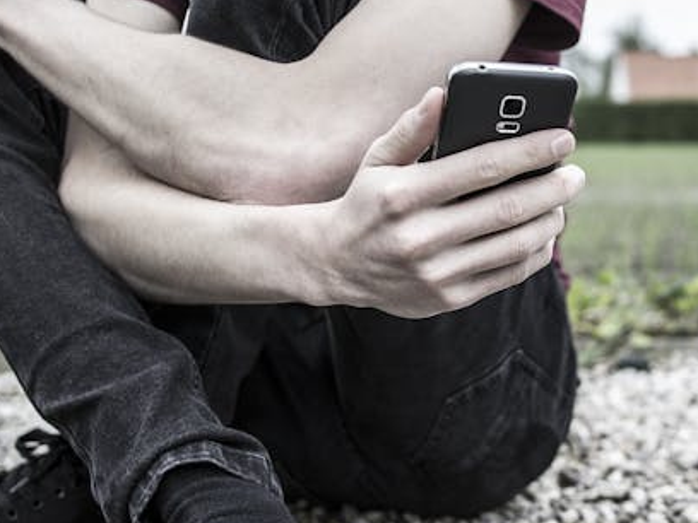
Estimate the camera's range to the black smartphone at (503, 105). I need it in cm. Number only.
72.6
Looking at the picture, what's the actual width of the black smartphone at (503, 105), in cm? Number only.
7.2
